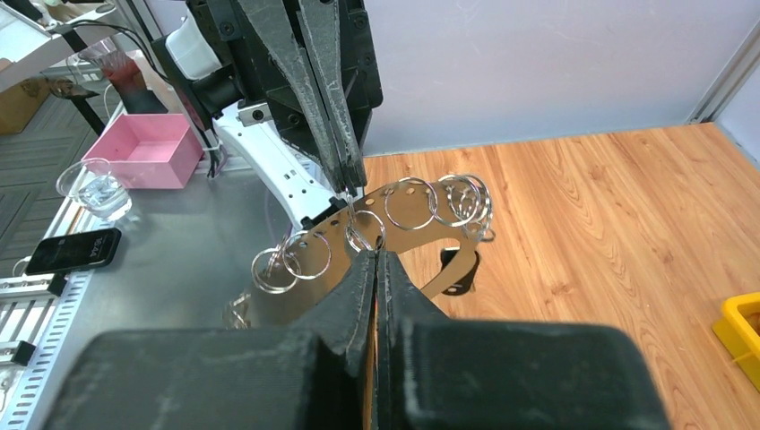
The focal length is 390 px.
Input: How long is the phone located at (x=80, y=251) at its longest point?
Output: Measured along its longest side, the phone located at (x=80, y=251) is about 0.150 metres.
